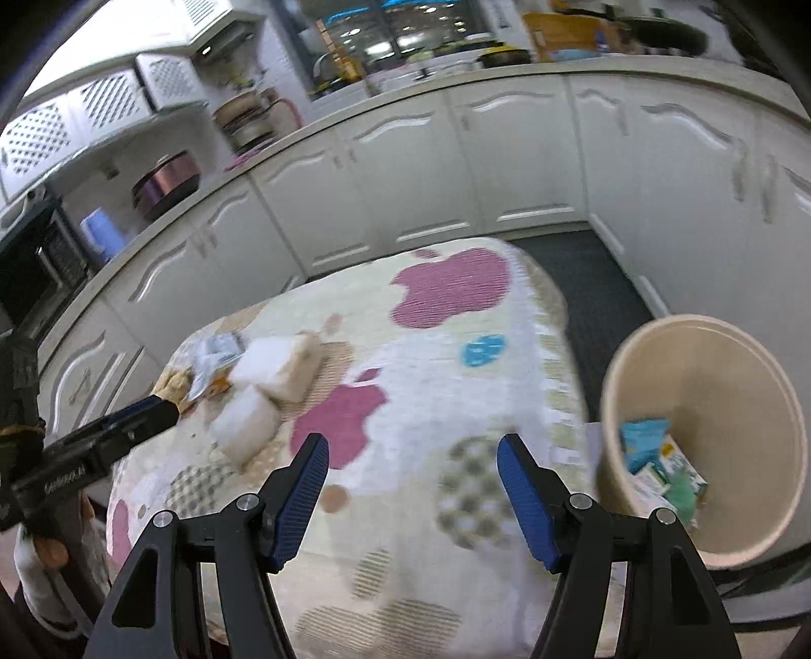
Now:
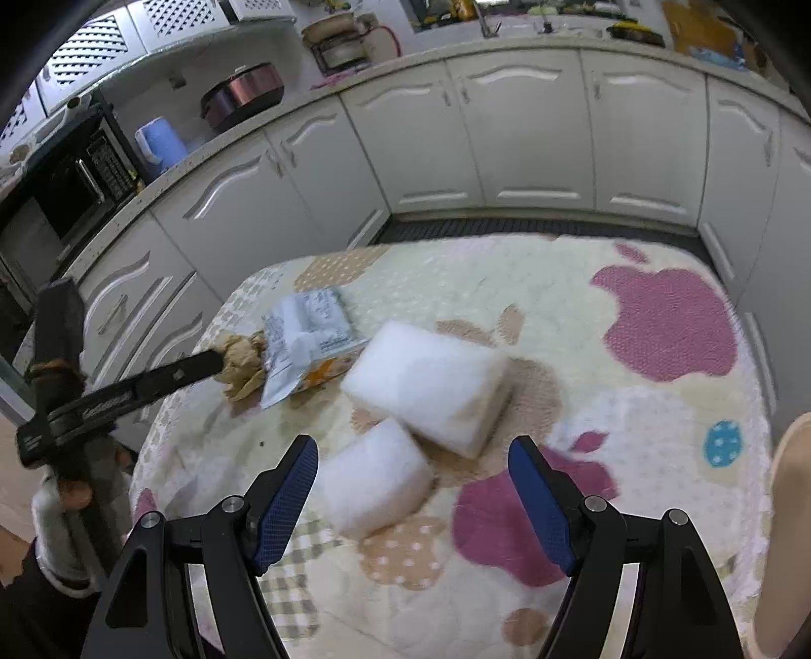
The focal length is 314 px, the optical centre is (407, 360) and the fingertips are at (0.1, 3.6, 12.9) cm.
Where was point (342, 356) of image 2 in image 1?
[233, 366]
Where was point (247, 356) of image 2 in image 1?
[181, 381]
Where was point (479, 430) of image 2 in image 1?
[292, 380]
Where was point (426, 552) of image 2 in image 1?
[275, 462]
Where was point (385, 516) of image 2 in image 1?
[247, 444]
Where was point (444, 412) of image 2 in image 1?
[272, 373]
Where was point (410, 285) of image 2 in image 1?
[279, 319]
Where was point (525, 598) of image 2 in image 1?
[333, 478]
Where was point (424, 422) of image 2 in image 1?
[262, 382]
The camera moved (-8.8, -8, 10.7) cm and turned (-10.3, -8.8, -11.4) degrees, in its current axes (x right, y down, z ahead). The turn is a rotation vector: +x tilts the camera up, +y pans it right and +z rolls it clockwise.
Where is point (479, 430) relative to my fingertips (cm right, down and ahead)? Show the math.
Same point in image 1: (292, 380)
Lens distortion: too large to triangulate
Depth by eye ≈ 15.1 cm
Right of the camera ≈ 3.6 cm
Down from the camera ≈ 3.5 cm
Offset = (right, down, depth) - fingertips = (3.6, 3.5, 15.1) - (0.1, 3.6, 12.9) = (3.5, -0.1, 2.2) cm
Between the fingers? no
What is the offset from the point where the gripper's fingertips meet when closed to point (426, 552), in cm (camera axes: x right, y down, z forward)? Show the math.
Same point in image 1: (275, 462)
Lens distortion: too large to triangulate
Depth by eye ≈ 14.1 cm
Right of the camera ≈ 0.9 cm
Down from the camera ≈ 10.0 cm
Offset = (right, down, depth) - fingertips = (0.9, 10.0, 14.1) - (0.1, 3.6, 12.9) = (0.8, 6.4, 1.2) cm
Between the fingers? no
